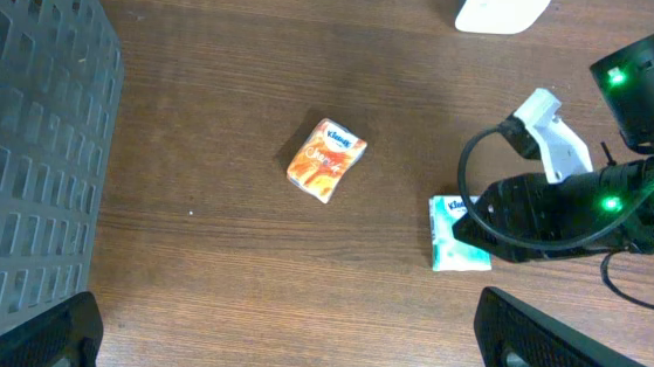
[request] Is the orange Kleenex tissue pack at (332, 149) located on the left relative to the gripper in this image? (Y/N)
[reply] N.
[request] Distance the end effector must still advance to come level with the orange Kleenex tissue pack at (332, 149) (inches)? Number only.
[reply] 11.8
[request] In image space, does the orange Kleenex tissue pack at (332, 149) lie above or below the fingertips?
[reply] Above.
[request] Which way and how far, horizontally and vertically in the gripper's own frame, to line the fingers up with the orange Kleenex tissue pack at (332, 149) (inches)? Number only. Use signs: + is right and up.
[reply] 1.7, -3.0
